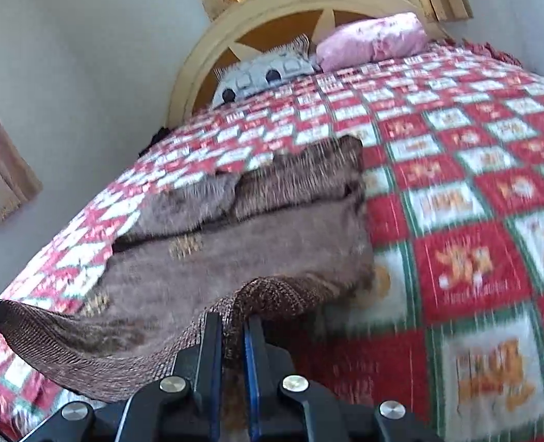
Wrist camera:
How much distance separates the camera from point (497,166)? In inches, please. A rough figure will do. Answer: About 13 inches.
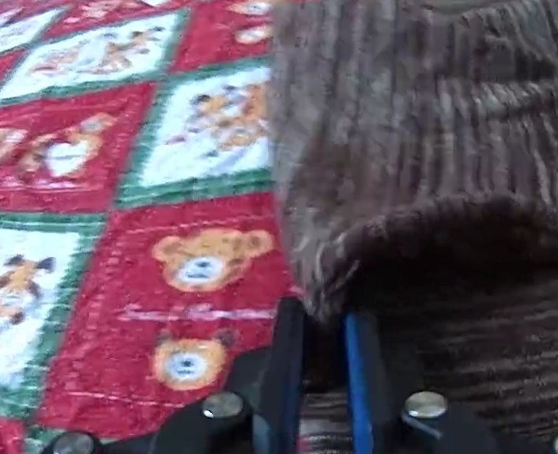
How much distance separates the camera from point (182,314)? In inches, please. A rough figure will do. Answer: About 6 inches.
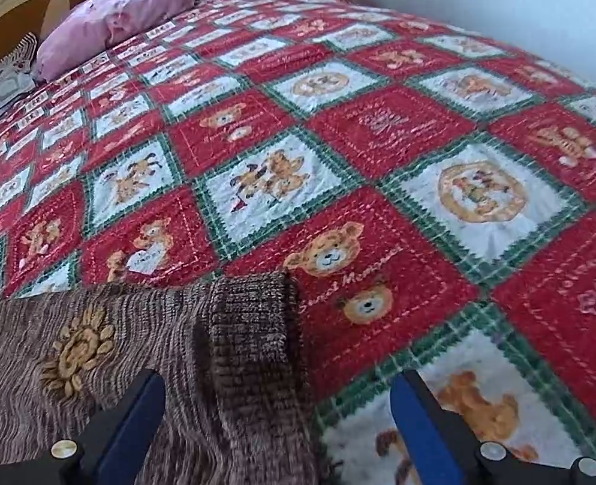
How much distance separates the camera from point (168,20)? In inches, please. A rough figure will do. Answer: About 36 inches.
